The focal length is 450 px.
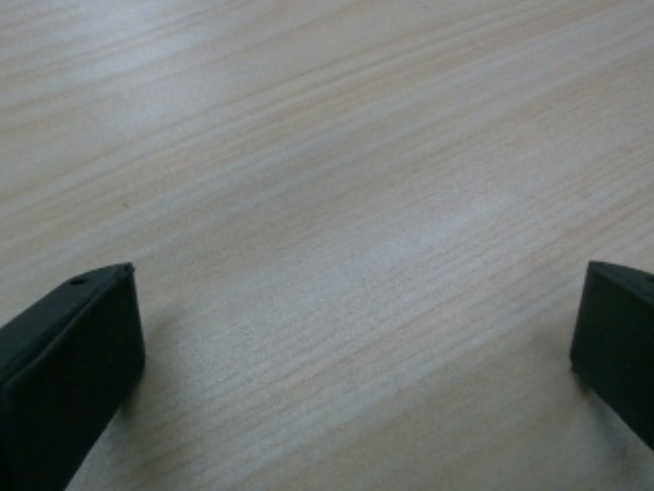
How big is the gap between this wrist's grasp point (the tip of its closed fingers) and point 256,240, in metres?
0.028

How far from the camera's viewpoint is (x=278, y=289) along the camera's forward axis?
11.0 cm

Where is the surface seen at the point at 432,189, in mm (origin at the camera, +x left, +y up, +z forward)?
(-29, 16, 124)

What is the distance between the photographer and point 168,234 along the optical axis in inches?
4.54

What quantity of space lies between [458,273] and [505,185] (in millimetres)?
32

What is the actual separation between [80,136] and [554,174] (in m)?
0.139

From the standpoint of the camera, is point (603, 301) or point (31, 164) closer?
point (603, 301)

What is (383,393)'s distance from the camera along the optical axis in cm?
9.9

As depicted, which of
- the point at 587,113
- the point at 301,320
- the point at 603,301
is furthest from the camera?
the point at 587,113

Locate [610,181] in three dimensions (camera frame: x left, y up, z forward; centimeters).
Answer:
(-8.0, 1.8, 12.6)

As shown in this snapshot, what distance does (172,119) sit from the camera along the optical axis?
13.5cm

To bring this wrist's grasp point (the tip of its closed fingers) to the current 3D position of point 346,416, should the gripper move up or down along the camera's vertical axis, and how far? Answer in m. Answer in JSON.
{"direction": "down", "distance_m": 0.030}

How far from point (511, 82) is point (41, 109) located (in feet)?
0.487

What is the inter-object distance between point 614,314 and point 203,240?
0.300 feet

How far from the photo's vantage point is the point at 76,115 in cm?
13.4

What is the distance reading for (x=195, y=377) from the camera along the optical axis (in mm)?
100

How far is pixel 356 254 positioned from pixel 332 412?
3.9cm

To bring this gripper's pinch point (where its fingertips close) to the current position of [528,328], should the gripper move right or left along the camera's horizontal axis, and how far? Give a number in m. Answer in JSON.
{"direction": "right", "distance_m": 0.040}

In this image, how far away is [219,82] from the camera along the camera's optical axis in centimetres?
14.2

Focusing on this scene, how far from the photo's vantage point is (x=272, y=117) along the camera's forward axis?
13.5 cm

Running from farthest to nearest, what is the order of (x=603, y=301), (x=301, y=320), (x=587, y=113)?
1. (x=587, y=113)
2. (x=301, y=320)
3. (x=603, y=301)

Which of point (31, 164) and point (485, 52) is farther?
point (485, 52)

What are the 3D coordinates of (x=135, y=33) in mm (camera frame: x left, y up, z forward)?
(67, 74, 153)

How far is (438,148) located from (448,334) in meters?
0.056

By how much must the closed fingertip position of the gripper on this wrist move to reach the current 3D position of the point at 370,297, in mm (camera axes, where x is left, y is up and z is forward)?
(-3, -5, -5)

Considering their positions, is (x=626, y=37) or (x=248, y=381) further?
(x=626, y=37)

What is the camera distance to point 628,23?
0.160 meters
